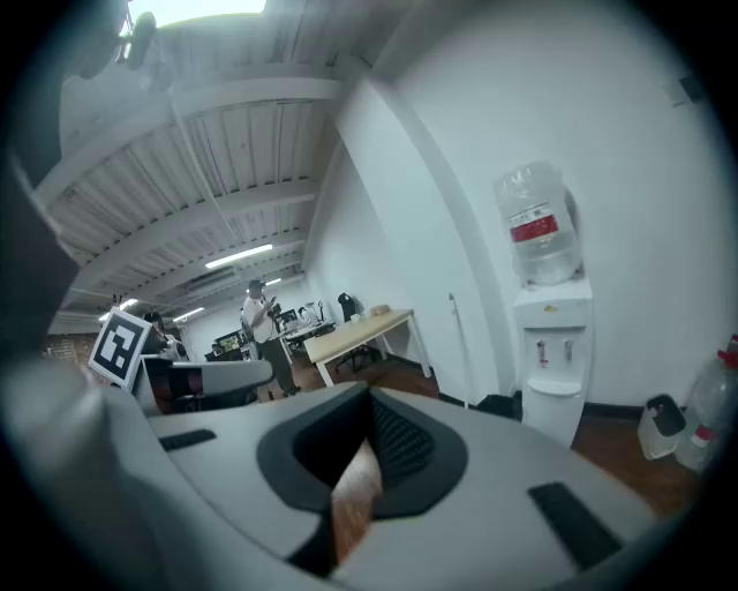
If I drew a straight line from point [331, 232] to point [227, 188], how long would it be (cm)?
170cm
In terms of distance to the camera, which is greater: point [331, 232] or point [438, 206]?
point [331, 232]
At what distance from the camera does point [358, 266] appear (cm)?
237cm
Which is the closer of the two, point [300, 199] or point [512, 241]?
point [512, 241]
